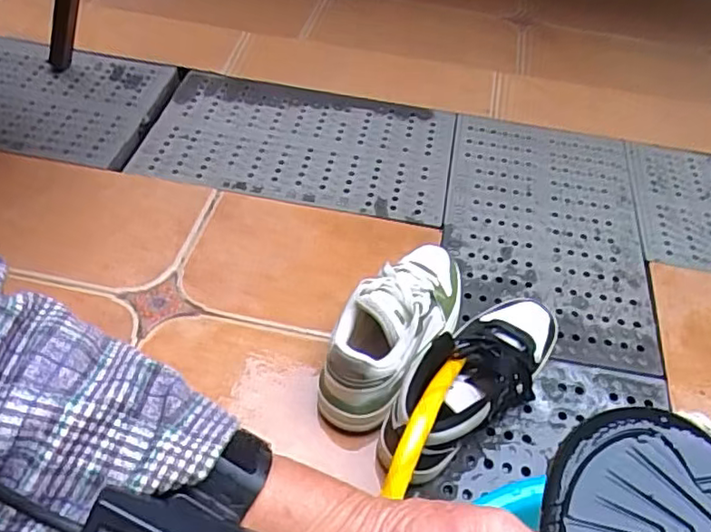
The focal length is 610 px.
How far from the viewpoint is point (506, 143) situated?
1075mm

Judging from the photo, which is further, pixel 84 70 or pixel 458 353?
pixel 84 70

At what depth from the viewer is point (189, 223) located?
2.981 feet

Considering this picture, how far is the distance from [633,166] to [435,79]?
17.40 inches

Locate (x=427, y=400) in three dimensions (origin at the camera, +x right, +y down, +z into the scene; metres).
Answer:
(0.072, 0.133, 0.598)

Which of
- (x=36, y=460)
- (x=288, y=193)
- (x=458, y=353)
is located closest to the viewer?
(x=36, y=460)

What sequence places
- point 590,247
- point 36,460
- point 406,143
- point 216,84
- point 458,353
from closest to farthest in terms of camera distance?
point 36,460, point 458,353, point 590,247, point 406,143, point 216,84

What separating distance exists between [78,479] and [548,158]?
94.0cm

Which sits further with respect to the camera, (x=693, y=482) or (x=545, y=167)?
(x=545, y=167)

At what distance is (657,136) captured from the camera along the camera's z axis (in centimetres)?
114.9

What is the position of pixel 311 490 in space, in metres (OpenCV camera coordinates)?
(-0.020, 0.104, 0.280)

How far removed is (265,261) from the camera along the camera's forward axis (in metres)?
0.87

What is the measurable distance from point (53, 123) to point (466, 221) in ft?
2.49

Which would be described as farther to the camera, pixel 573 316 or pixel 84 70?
pixel 84 70

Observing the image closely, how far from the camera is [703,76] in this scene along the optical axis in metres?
1.41

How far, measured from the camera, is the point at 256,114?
1.19 metres

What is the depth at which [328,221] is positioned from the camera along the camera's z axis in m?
0.94

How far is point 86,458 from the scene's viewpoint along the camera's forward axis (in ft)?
0.86

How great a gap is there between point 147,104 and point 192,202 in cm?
32.4

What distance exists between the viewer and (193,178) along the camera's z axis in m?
1.01

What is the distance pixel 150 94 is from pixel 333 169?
41.3cm

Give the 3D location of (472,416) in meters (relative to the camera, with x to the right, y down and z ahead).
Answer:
(0.110, 0.141, 0.566)

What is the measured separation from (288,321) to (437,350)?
0.24 meters
